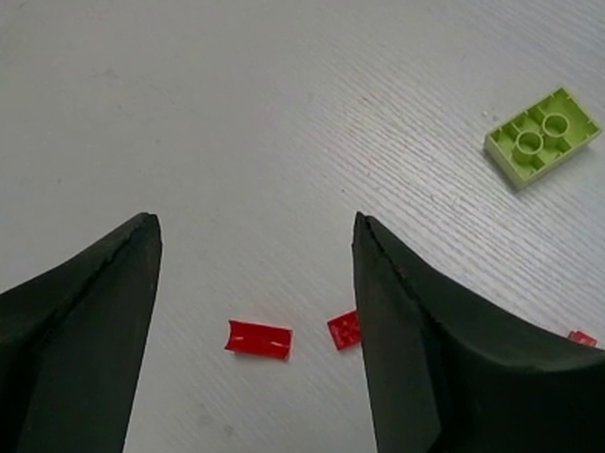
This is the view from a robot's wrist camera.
I need to line up with the small green lego near (533, 144). How far sideways, in centimeters? Measured sideways from the fingers, the position of the small green lego near (533, 144) is 13.8 centimetres to the right.
Tell me how much farther the gripper must advance to line up with the small green lego near (533, 144). Report lengths in centimeters. The along-axis distance from the fingertips to the small green lego near (533, 144) works out to 12.7 centimetres.
